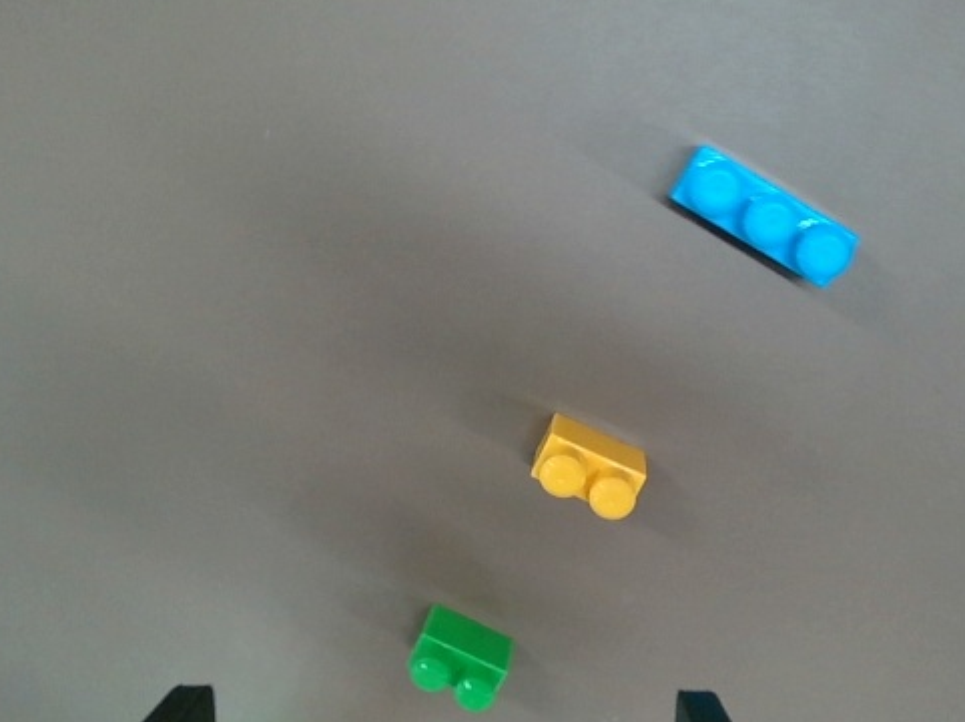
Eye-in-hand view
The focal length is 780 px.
If I draw an arrow from the gripper to the block seen at (721, 191), does it point right or left? Answer: right
Going sideways from the right border of the picture to the block seen at (721, 191), would the path cross the green brick seen at (462, 654)'s horizontal position? Answer: no
